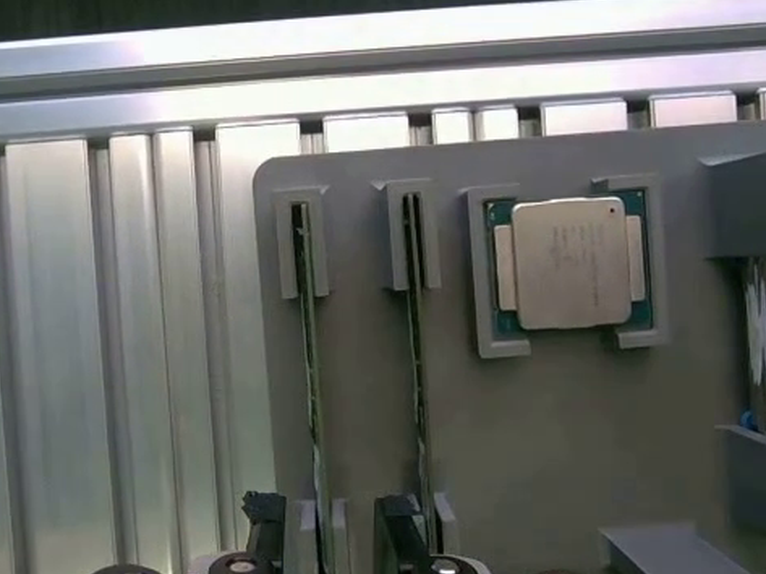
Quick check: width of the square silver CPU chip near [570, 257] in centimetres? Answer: 3.8
